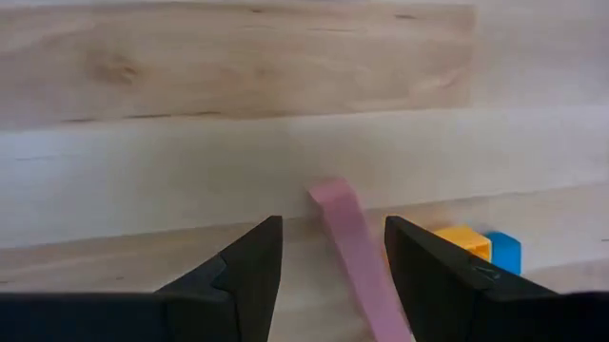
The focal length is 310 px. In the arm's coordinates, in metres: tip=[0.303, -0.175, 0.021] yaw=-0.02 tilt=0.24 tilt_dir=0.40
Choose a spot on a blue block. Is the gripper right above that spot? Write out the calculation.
Blue block: pixel (504, 249)
Where the gripper would land: (318, 204)
Gap right in the picture ≈ 0.090 m
Gap up in the picture ≈ -0.027 m
Picture right, in the arm's axes = (cos(yaw), sin(yaw)) = (cos(-0.02), sin(-0.02)) = (1.000, -0.020)
Picture up, in the arm's axes = (-sin(yaw), cos(yaw)) = (0.020, 1.000)
Move = gap right · picture right + gap up · picture up = 0.090 · (1.000, -0.020) + (-0.027) · (0.020, 1.000) = (0.089, -0.029) m
Goal = tip + move = (0.303, -0.175) + (0.089, -0.029) = (0.392, -0.204) m
Length of the move = √(0.089² + (-0.029)²) = 0.094 m
Lined up (within 0.02 m)? 0.094 ≥ 0.02, so no
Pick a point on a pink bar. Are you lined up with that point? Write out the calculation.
Pink bar: pixel (354, 249)
Where the gripper would land: (318, 204)
Gap right in the picture ≈ 0.015 m
Gap up in the picture ≈ -0.022 m
Picture right, in the arm's axes = (cos(yaw), sin(yaw)) = (cos(-0.02), sin(-0.02)) = (1.000, -0.020)
Picture up, in the arm's axes = (-sin(yaw), cos(yaw)) = (0.020, 1.000)
Move = gap right · picture right + gap up · picture up = 0.015 · (1.000, -0.020) + (-0.022) · (0.020, 1.000) = (0.015, -0.022) m
Goal = tip + move = (0.303, -0.175) + (0.015, -0.022) = (0.318, -0.197) m
Length of the move = √(0.015² + (-0.022)²) = 0.027 m
Lined up (within 0.02 m)? 0.027 ≥ 0.02, so no
